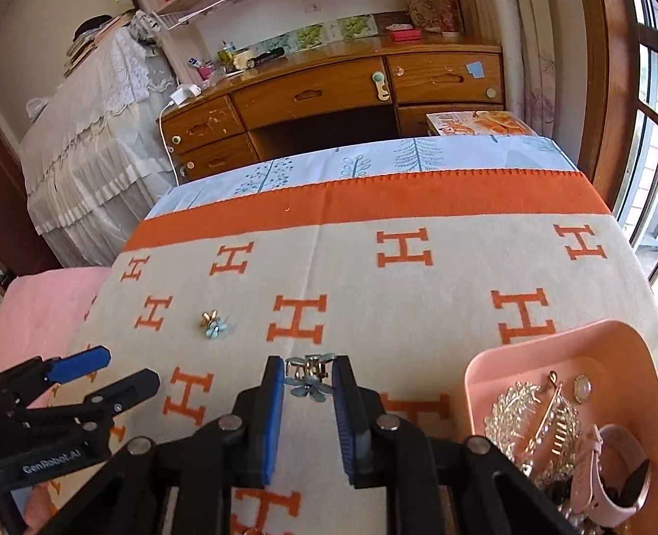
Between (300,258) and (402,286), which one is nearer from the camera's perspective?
(402,286)

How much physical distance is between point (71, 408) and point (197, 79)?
1.423m

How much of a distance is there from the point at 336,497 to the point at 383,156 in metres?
0.365

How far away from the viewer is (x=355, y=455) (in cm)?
6.8

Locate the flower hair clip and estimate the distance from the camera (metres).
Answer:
[310,376], 0.122 metres

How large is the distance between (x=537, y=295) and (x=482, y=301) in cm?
4.7

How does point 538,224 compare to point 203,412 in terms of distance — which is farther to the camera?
point 538,224

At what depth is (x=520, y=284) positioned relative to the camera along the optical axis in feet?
0.648

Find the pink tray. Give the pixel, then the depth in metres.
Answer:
[552, 341], 0.125 metres

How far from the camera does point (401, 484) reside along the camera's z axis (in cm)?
5.3

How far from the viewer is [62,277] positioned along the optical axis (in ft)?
2.405

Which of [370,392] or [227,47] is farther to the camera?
[227,47]

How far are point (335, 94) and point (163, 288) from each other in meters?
0.756

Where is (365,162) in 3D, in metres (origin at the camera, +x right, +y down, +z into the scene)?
(0.048, -0.134, 0.367)

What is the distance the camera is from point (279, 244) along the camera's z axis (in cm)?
29.7

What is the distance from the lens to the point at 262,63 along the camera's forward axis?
104.8 cm

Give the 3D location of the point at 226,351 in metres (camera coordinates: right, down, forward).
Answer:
(-0.083, 0.068, 0.227)

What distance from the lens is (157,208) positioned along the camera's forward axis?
1.527 feet

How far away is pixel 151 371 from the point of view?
0.511ft
